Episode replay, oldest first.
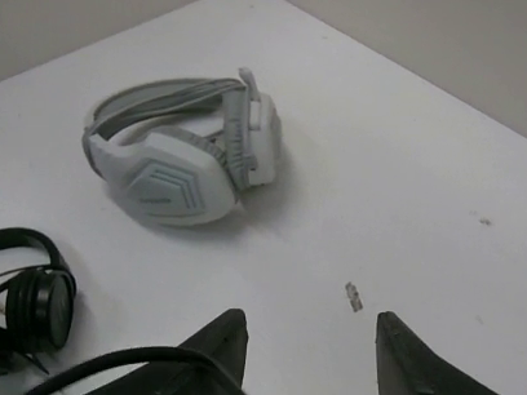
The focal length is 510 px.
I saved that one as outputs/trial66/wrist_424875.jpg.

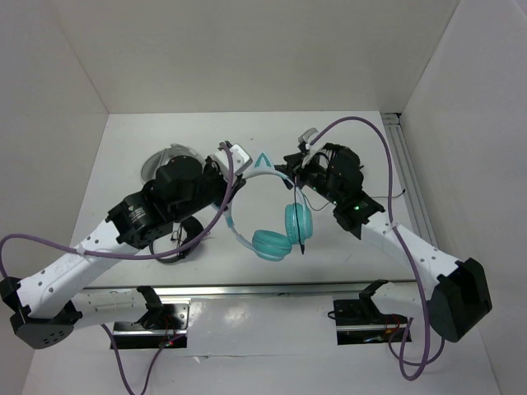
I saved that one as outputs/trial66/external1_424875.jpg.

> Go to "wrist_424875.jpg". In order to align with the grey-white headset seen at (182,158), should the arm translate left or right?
Left.
